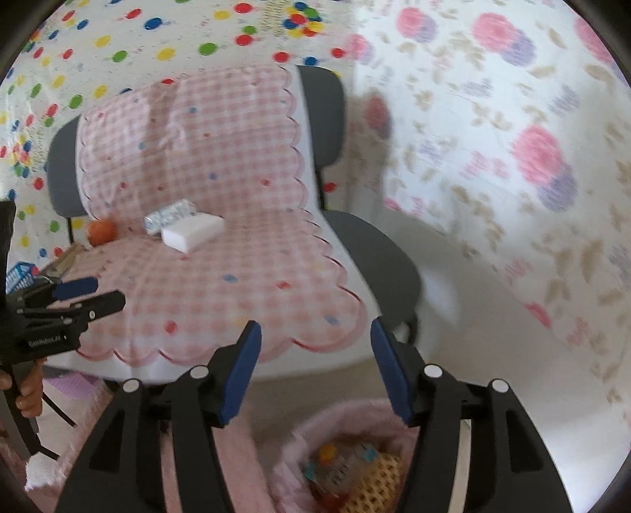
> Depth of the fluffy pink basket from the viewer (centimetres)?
36.5 centimeters
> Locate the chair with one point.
379,253
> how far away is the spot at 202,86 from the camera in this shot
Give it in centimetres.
37.6 centimeters
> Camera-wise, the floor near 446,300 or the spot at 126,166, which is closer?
the spot at 126,166
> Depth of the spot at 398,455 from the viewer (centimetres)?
33.6 centimeters
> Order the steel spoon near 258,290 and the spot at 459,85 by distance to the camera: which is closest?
I can't see the steel spoon here.
